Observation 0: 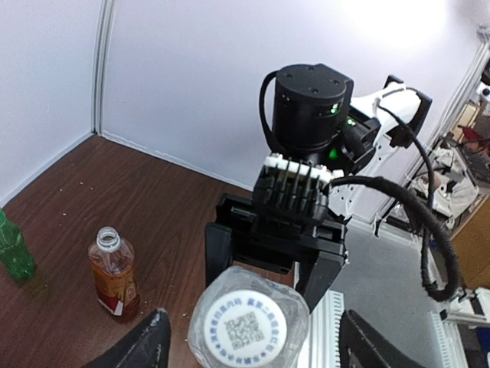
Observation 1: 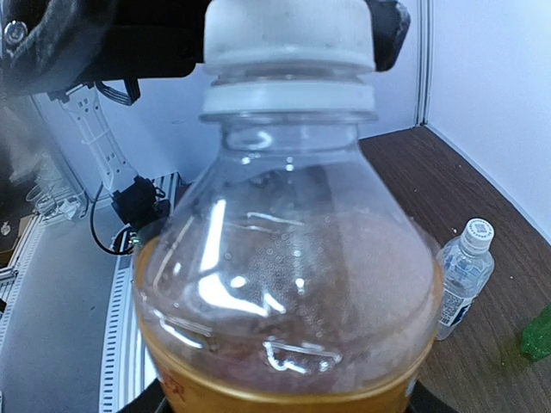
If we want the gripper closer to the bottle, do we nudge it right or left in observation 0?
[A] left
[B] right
[A] left
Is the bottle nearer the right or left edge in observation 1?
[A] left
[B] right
[B] right
